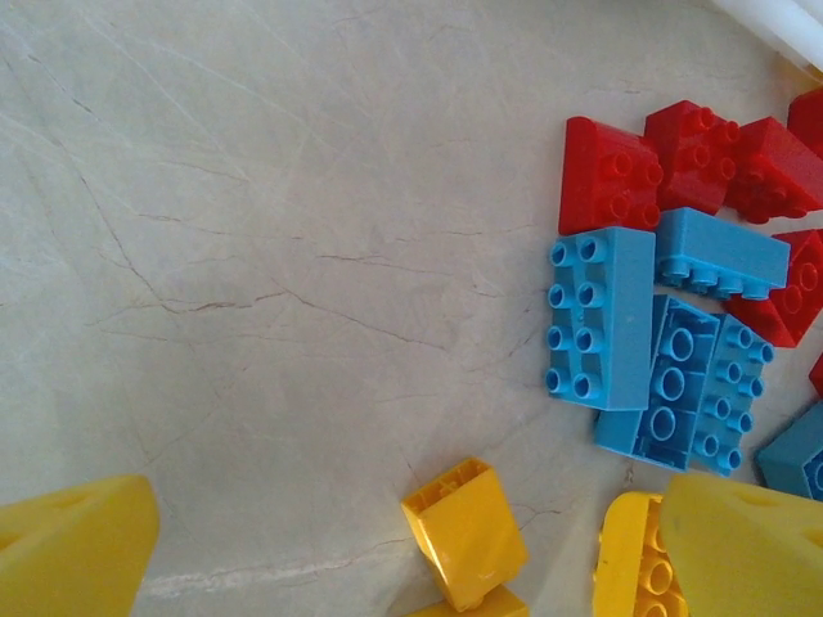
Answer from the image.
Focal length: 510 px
In camera coordinates, the yellow sloped brick has a depth of seventeen centimetres.
Width-wise, the yellow sloped brick comes in at three centimetres.
